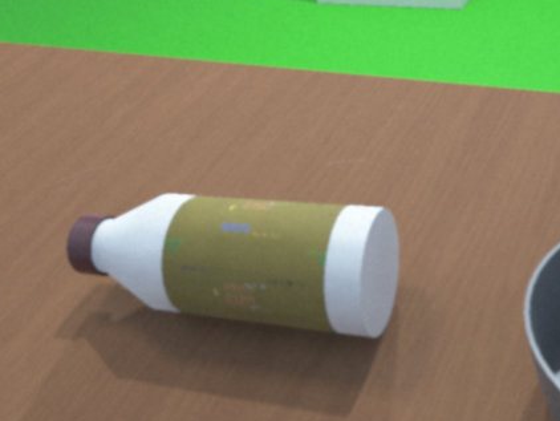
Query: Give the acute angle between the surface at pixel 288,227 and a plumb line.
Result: 80 deg
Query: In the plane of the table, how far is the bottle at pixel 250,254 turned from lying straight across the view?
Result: 21 deg
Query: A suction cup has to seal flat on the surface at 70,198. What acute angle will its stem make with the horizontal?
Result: 90 deg
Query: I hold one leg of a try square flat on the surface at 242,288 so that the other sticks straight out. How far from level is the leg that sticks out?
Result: 20 deg
